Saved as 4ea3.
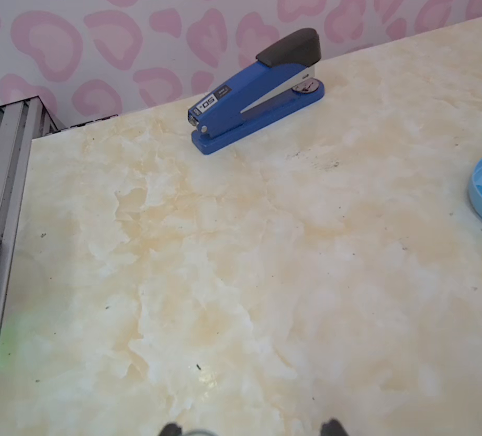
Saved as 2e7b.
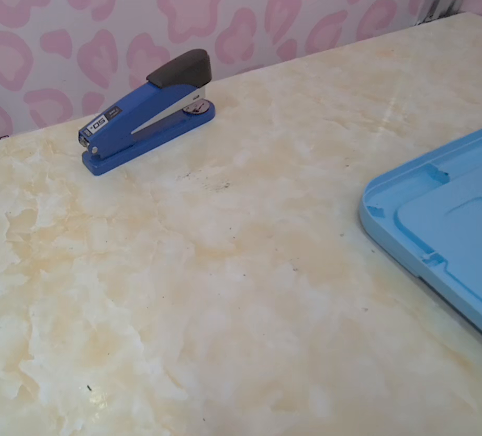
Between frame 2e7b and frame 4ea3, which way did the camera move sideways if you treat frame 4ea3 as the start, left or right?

Right

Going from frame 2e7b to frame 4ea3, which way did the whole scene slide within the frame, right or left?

Right

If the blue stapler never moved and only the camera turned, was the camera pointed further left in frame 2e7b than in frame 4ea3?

No

